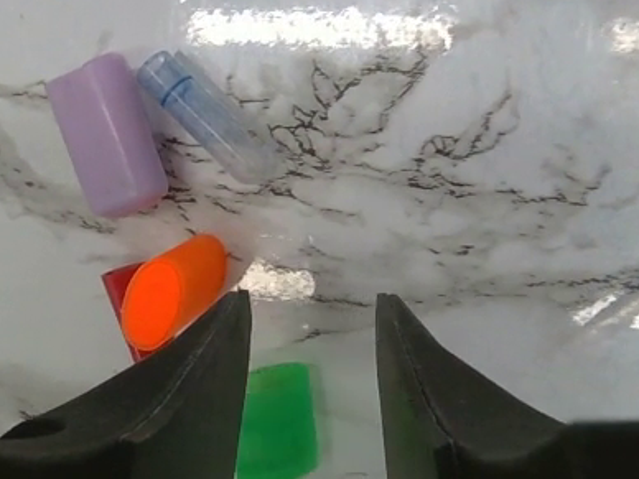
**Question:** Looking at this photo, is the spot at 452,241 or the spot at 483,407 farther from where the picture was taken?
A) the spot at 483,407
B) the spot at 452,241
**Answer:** B

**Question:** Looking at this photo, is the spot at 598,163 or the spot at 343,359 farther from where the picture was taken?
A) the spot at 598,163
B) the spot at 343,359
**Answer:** B

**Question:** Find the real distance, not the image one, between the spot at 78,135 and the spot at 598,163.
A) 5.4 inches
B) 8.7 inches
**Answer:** A

